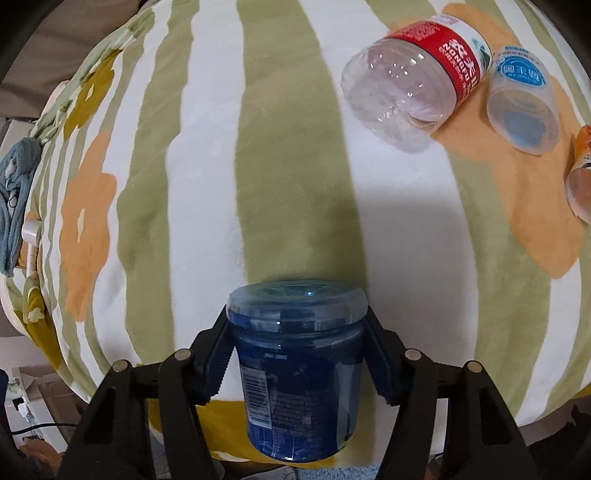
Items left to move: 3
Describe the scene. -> A black gripper holds a blue container with a lid over a cloth with green and white stripes and orange and yellow flowers. A clear bottle with a red label, a clear cup with a blue label and part of an orange-labelled item lie at the upper right. A folded blue cloth is at the left edge.
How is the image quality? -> The picture is fairly clear and evenly lit, with soft shadows on the cloth.
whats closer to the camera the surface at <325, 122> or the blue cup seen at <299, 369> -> The blue cup seen at <299, 369> is in front.
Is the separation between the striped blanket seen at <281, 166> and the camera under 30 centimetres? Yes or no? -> yes
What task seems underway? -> Picking up or placing a container
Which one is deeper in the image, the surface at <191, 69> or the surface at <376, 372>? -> Looks like the surface at <191, 69>.
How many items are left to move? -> 3 items
